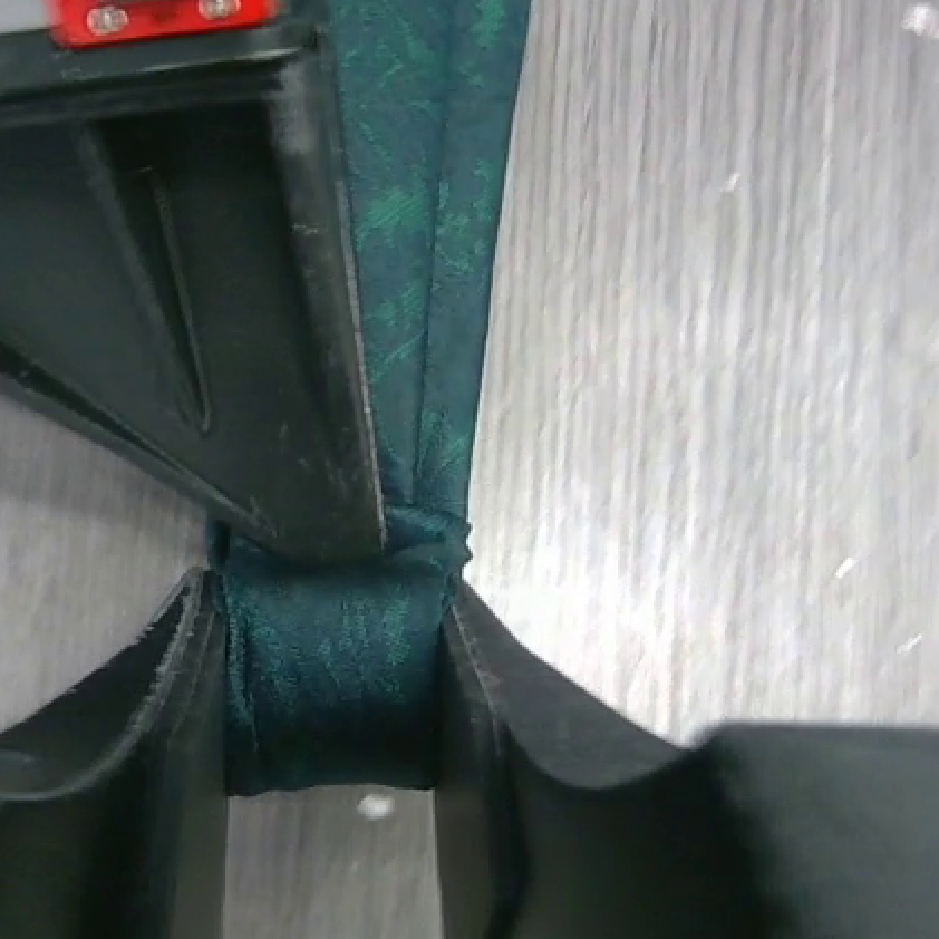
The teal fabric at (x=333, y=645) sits 21mm from the gripper's fingertips.
